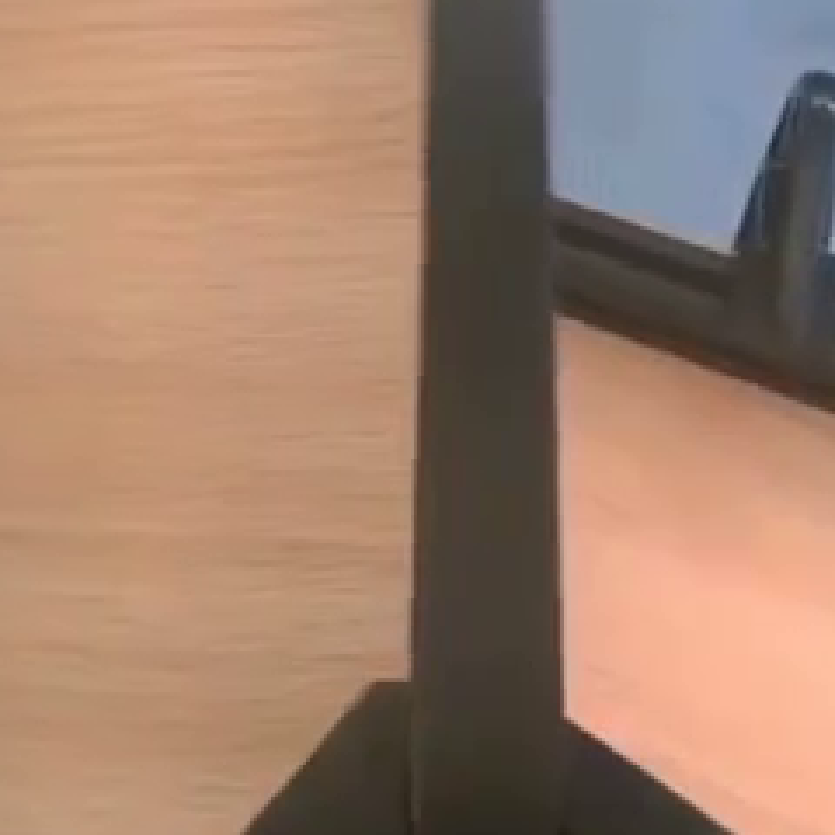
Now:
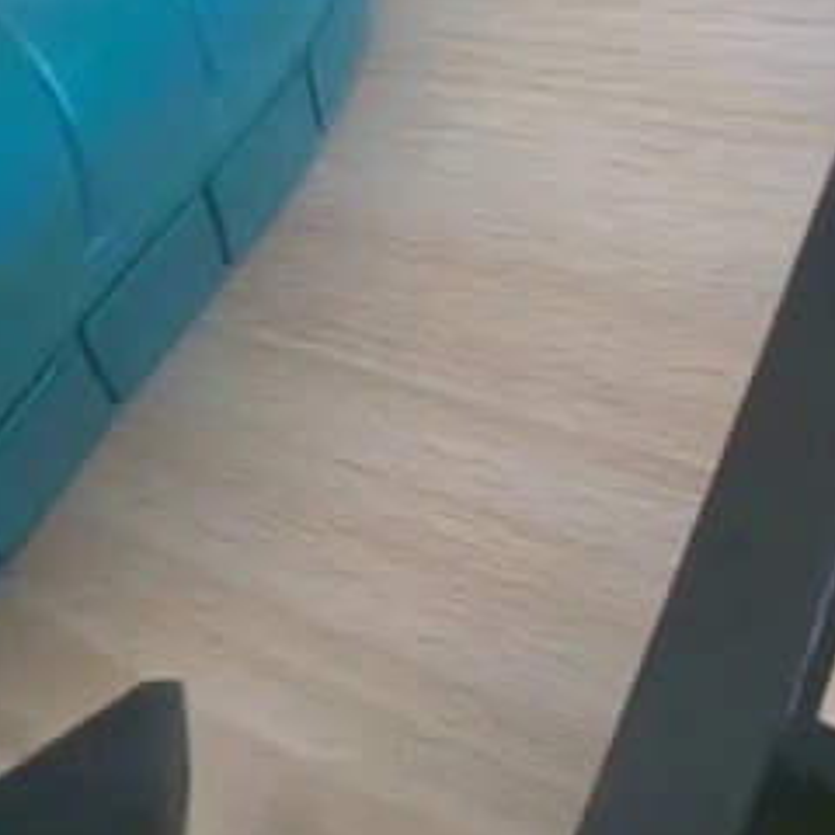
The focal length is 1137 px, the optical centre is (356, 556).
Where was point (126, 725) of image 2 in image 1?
on the gripper
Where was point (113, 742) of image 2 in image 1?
on the gripper
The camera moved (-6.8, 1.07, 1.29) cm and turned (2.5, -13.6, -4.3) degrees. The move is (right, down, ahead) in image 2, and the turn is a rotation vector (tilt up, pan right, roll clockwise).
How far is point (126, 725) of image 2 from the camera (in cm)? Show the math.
Match in image 1: it moves with the camera, so can't triangulate
Estimated depth ≈ 9.3 cm
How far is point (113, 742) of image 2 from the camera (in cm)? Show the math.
Match in image 1: it moves with the camera, so can't triangulate
Estimated depth ≈ 8.9 cm
